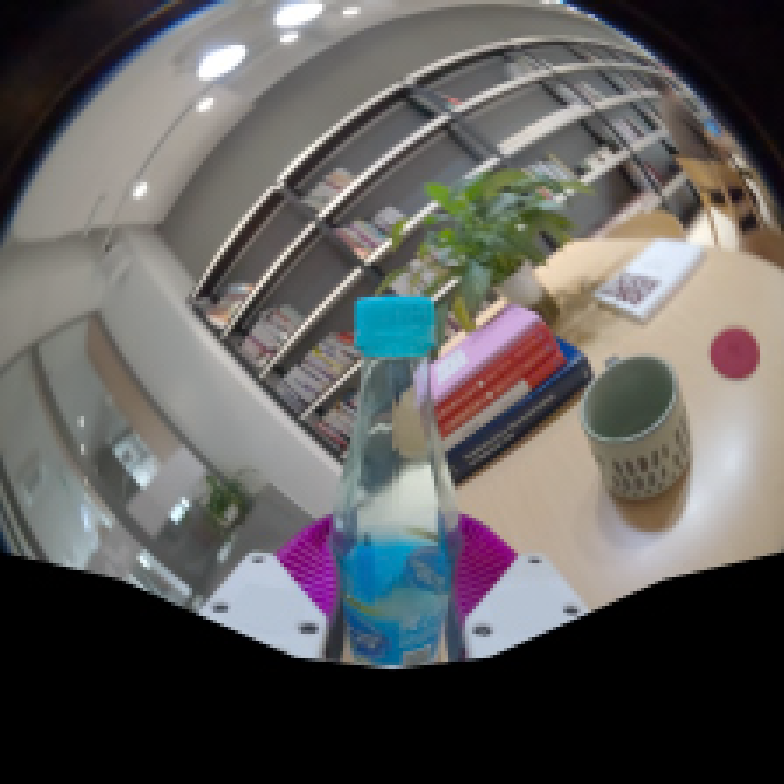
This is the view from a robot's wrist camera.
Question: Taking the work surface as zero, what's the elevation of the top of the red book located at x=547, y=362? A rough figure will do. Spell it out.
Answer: eight centimetres

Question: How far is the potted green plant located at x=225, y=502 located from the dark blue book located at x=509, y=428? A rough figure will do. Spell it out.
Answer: two hundred forty-three centimetres

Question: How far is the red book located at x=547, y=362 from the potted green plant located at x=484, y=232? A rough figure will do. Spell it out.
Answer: twenty-four centimetres

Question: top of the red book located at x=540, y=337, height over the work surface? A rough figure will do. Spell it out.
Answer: eleven centimetres

